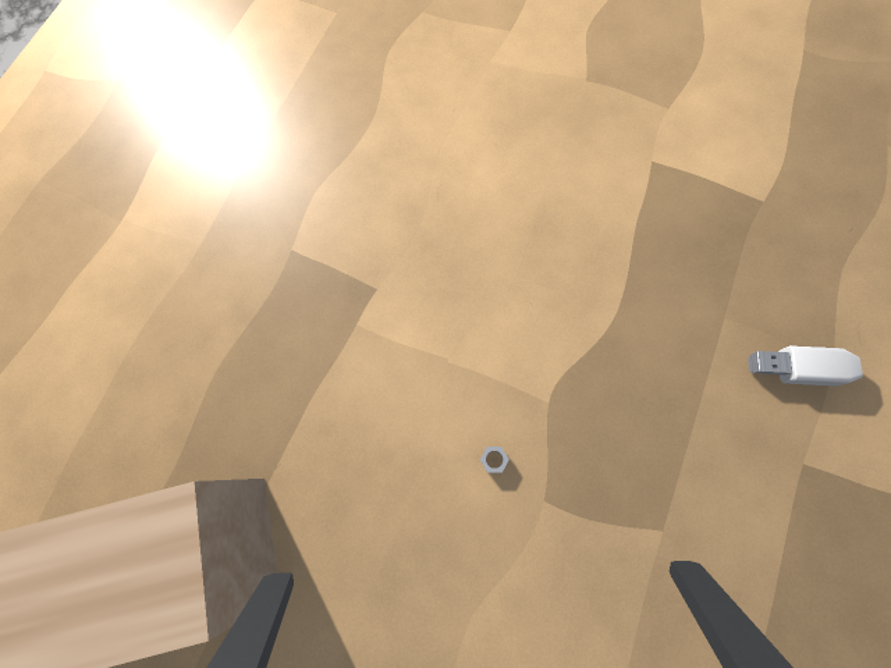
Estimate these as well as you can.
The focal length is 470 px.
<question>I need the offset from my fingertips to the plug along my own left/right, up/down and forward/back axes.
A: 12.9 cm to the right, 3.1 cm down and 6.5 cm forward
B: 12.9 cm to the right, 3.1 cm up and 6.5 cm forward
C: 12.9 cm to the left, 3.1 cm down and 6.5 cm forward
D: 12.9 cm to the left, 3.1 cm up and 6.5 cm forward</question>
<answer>B</answer>
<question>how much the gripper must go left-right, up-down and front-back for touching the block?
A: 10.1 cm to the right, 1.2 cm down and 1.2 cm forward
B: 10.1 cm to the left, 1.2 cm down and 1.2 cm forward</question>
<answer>B</answer>
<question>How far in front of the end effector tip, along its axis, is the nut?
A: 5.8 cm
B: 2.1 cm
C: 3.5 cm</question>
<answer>A</answer>
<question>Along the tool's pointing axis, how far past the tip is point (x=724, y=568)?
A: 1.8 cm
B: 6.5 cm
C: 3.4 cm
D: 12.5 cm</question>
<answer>C</answer>
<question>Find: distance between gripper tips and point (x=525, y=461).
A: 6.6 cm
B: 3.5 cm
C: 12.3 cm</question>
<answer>A</answer>
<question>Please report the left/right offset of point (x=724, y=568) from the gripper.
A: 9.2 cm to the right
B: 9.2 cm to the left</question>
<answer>A</answer>
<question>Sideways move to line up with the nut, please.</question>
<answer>1.4 cm to the right</answer>
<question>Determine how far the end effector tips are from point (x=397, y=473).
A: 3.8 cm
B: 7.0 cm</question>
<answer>B</answer>
